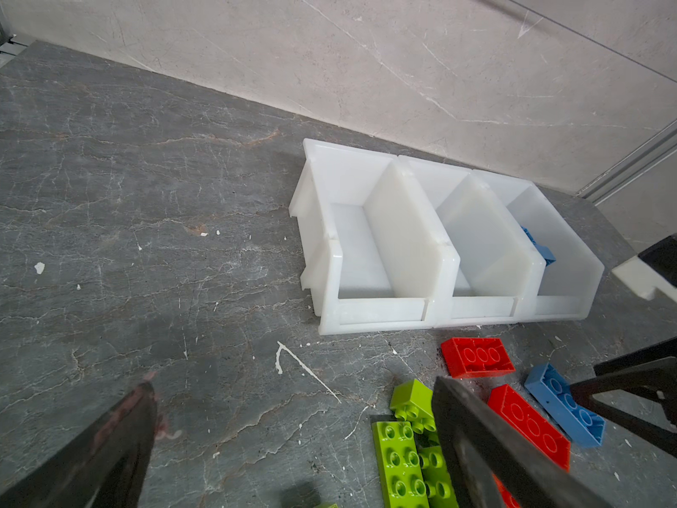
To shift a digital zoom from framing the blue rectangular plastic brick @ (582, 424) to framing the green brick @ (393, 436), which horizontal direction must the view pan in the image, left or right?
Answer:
Left
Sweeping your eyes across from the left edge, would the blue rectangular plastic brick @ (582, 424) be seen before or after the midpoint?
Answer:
After
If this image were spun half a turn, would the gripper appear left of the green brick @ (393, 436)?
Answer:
No
